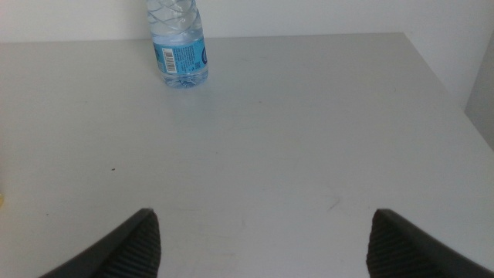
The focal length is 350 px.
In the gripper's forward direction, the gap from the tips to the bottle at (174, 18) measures 13.3 in.
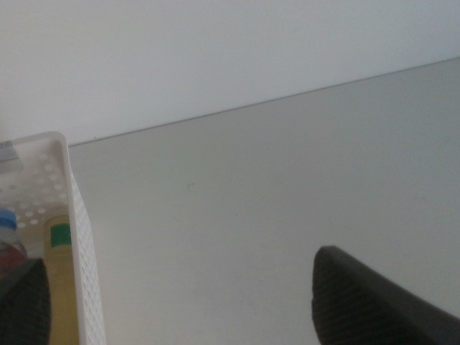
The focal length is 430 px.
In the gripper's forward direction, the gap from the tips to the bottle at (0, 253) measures 10.9 in.
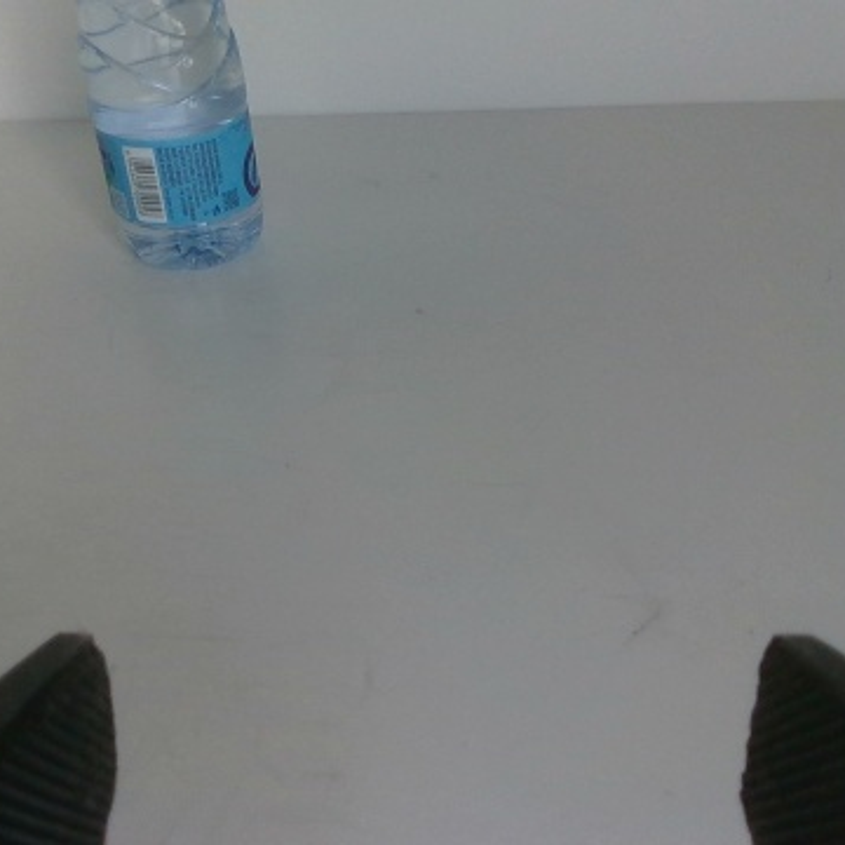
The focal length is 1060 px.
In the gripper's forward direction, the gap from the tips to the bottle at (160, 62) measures 13.3 in.
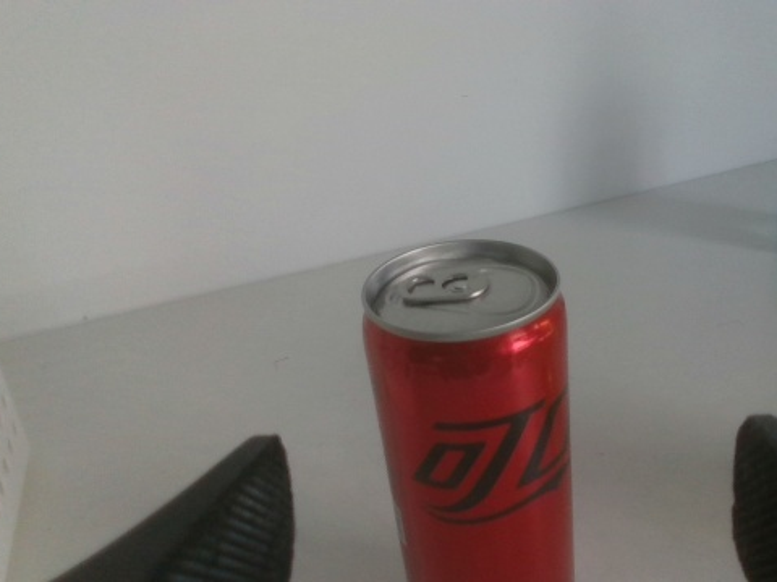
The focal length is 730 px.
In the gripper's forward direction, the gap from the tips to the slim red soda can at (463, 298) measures 3.1 in.
